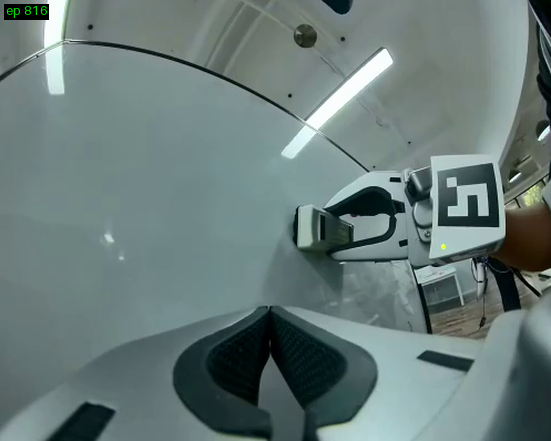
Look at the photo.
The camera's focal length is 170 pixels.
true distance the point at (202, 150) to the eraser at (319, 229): 6.9 inches
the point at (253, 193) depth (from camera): 8.0 inches
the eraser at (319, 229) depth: 8.1 inches
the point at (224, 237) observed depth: 5.9 inches
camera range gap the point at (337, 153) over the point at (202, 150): 15.2 inches
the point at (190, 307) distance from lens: 4.1 inches
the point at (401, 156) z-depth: 112.2 inches
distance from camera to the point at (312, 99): 81.3 inches
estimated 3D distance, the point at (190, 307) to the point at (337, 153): 24.7 inches
